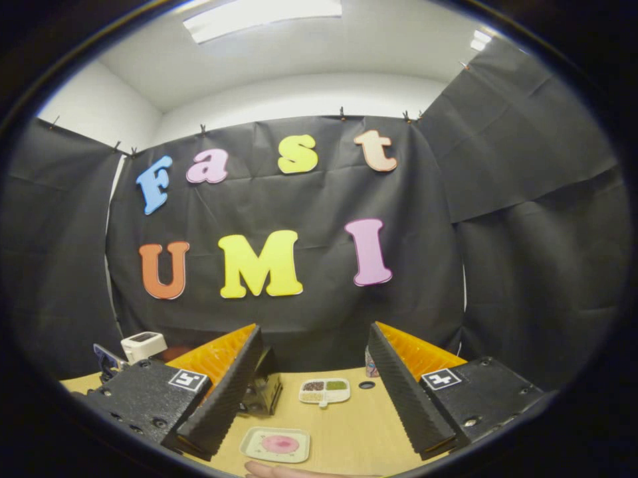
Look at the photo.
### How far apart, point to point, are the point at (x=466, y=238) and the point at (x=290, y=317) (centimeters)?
It comes to 86.9 centimeters.

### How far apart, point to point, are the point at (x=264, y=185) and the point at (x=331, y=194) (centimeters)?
It comes to 31.1 centimeters.

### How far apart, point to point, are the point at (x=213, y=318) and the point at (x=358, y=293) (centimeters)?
It comes to 63.1 centimeters.

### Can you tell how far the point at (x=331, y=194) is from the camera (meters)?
The depth is 0.930 meters.

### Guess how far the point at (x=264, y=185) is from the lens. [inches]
It's roughly 36.7 inches from the lens.

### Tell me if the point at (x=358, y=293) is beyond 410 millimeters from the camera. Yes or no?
yes

